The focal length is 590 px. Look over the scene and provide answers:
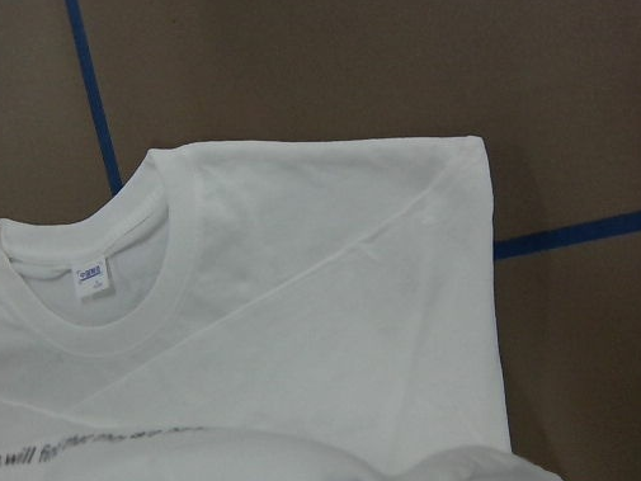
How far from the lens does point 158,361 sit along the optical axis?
398 millimetres

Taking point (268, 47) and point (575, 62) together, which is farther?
point (268, 47)

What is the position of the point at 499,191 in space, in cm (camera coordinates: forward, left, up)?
(31.7, -9.7, 2.7)

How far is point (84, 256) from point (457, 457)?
12.20 inches

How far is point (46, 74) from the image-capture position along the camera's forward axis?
41.1cm

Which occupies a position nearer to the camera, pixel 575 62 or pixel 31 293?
pixel 575 62

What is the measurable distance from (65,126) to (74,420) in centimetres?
20.9

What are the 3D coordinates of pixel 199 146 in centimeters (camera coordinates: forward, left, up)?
(37.2, 7.7, 6.0)

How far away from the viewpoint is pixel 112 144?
39.8cm

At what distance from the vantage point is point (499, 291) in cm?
32.2

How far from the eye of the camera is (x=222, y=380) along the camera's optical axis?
0.38 metres

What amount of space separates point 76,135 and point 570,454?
0.37 meters

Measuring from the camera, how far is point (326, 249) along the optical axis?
35.0 centimetres

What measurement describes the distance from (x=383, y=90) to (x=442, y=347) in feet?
0.49

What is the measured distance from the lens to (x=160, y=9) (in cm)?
37.5

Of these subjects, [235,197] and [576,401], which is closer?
[576,401]

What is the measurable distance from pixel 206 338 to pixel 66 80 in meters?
0.20

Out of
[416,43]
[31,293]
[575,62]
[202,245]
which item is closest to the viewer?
[575,62]

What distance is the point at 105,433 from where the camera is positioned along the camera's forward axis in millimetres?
418

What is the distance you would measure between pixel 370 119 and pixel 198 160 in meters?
0.11

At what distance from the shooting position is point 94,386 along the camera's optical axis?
41.7cm

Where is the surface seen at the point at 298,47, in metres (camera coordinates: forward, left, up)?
(0.347, 0.013, 0.115)

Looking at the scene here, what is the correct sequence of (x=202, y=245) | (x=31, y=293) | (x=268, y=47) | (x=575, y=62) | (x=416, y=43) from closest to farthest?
1. (x=575, y=62)
2. (x=416, y=43)
3. (x=268, y=47)
4. (x=202, y=245)
5. (x=31, y=293)
